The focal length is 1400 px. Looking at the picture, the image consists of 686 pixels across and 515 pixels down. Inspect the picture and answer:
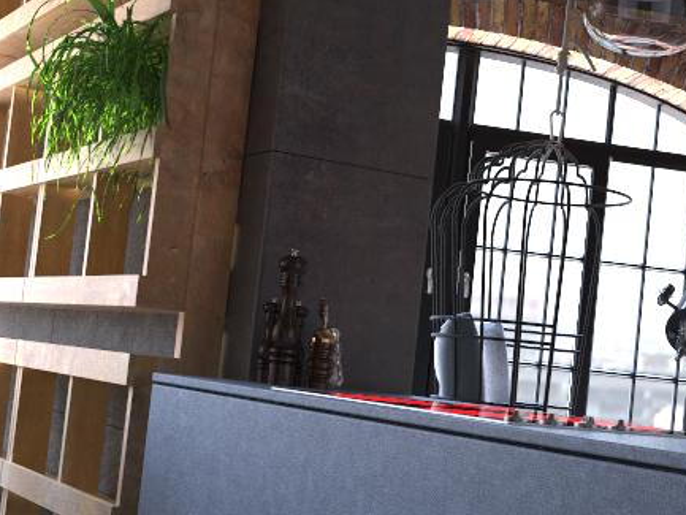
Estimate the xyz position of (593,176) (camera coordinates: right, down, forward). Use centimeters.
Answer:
(118, -38, 656)

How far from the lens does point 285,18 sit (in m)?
3.11

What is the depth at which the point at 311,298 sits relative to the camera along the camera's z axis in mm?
3113

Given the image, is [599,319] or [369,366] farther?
[599,319]

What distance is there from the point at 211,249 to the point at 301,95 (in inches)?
15.6

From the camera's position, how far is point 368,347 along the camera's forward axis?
3175mm

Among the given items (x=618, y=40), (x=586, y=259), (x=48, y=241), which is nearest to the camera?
(x=618, y=40)

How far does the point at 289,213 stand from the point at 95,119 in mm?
484

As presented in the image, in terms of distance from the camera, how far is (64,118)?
3.20 m

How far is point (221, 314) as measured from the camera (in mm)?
3175

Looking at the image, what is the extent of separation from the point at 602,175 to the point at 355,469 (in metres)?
4.66

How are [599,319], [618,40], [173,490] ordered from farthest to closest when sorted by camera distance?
[599,319] → [173,490] → [618,40]

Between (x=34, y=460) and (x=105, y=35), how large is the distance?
4.16ft

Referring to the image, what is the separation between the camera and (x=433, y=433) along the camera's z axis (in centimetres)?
193

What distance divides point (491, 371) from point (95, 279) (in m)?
1.85

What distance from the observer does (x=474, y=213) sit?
254 inches

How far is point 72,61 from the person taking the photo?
3231 millimetres

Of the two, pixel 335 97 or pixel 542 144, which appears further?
pixel 542 144

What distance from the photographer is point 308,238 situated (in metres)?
3.11

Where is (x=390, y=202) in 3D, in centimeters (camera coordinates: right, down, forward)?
(11, -13, 321)

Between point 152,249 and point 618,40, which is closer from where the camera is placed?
point 618,40

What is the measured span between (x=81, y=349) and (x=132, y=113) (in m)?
0.59

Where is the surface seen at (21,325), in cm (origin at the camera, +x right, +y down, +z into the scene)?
(-105, 23, 474)
